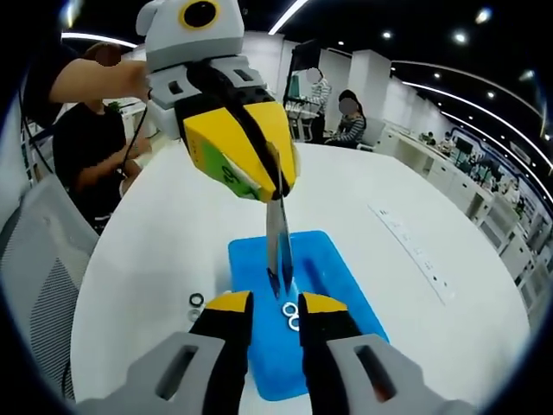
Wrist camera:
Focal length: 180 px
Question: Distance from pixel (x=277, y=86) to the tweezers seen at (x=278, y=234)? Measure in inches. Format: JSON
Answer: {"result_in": 184.4}

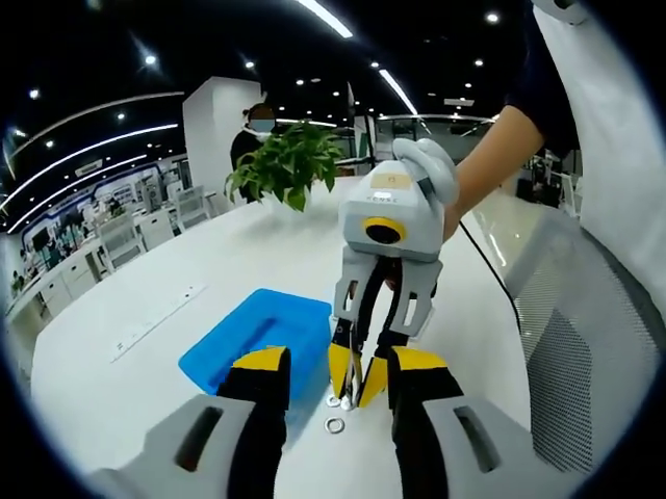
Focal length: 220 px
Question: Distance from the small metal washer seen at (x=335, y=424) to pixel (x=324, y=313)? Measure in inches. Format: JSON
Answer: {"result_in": 5.0}

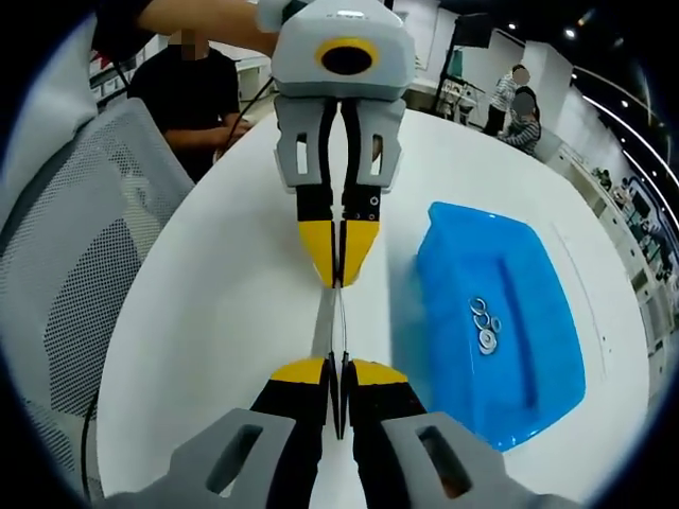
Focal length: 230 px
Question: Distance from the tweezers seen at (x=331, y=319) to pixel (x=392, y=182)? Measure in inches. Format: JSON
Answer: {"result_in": 3.9}

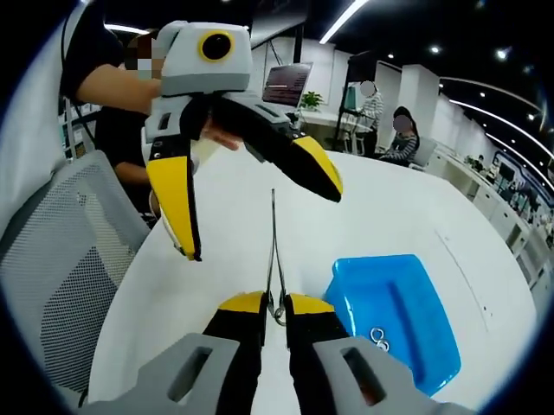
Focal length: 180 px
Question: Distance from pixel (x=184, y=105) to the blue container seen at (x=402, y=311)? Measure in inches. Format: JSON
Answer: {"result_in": 12.1}

